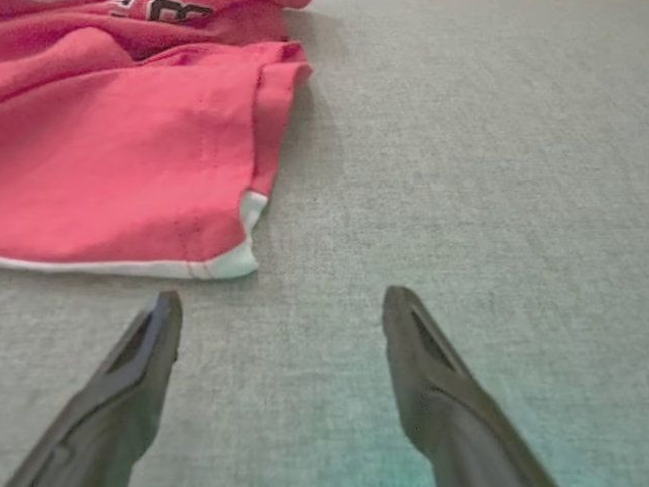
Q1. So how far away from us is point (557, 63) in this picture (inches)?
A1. That's 10.1 in.

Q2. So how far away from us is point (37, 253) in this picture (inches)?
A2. That's 5.5 in.

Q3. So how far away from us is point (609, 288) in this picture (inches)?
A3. That's 6.0 in.

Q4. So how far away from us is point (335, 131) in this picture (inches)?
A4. That's 7.8 in.

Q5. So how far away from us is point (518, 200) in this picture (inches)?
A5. That's 7.0 in.

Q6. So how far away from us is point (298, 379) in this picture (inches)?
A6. That's 4.9 in.

